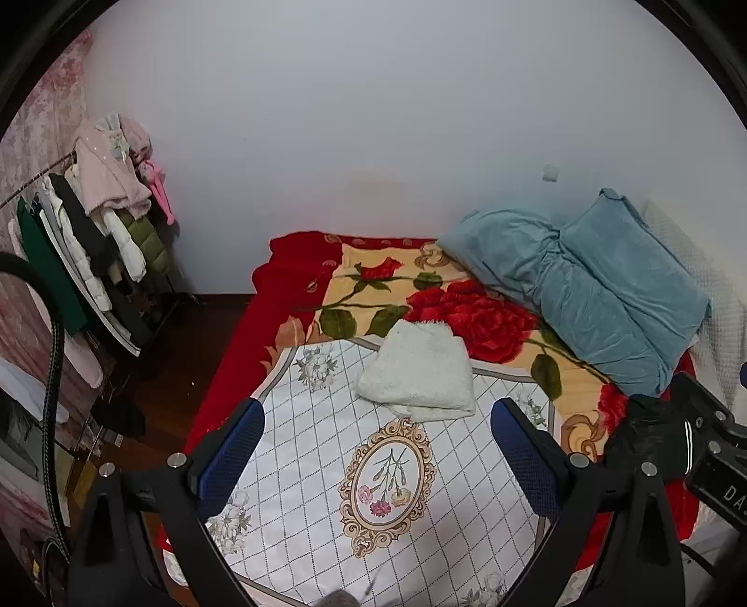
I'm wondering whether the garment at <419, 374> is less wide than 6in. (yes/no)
No
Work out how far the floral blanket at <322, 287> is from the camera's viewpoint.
43.4in
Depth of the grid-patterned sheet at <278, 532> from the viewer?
18.8in
